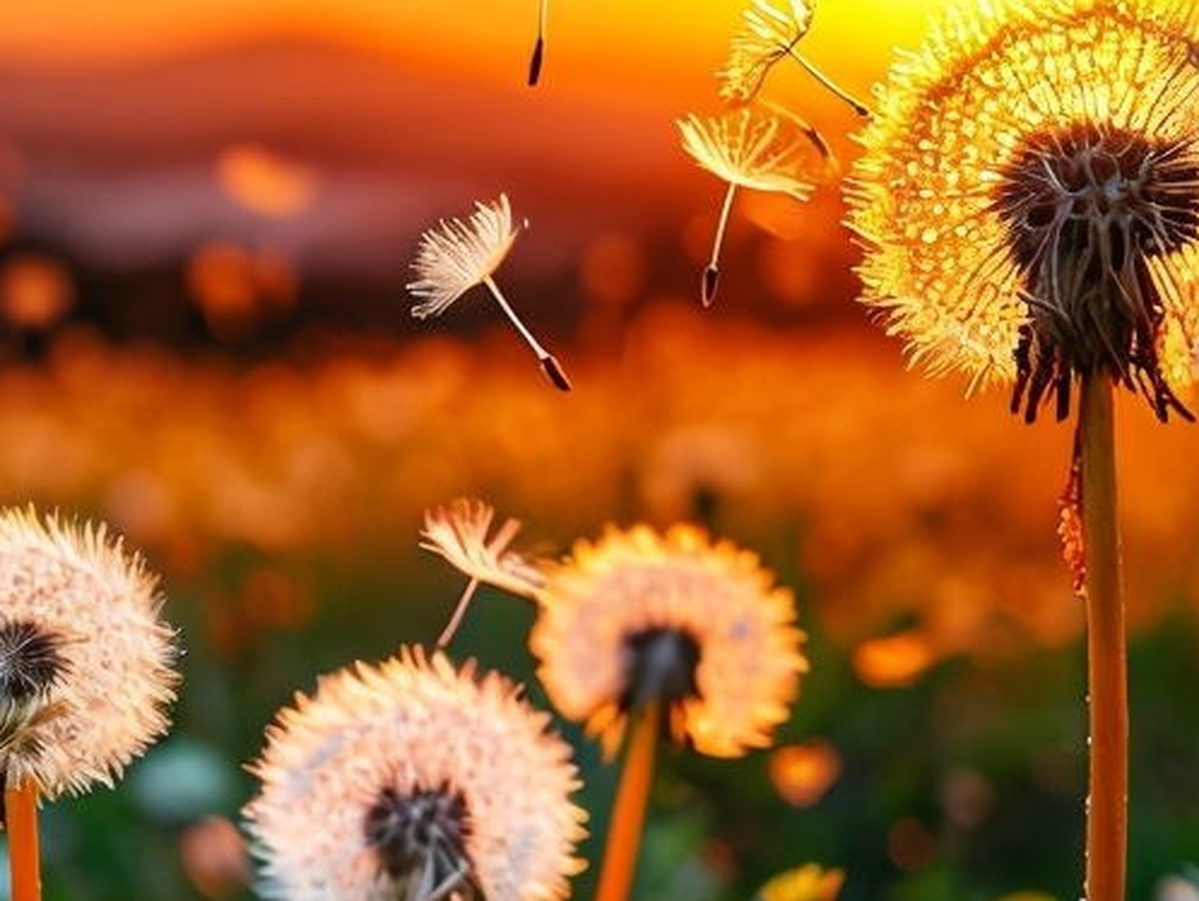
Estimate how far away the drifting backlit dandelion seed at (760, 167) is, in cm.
31.9
